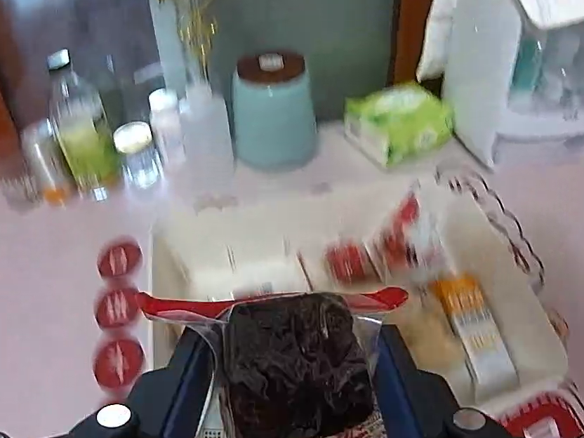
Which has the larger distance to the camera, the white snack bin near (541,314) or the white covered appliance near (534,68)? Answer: the white covered appliance
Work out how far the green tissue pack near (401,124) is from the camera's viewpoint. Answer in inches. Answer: 21.6 inches
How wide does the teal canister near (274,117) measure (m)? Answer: 0.108 meters
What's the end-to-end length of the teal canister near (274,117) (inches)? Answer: 6.2 inches
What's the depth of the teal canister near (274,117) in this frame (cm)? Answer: 52.9 centimeters
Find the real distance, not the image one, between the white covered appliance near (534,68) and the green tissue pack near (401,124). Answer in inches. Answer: 8.3 inches
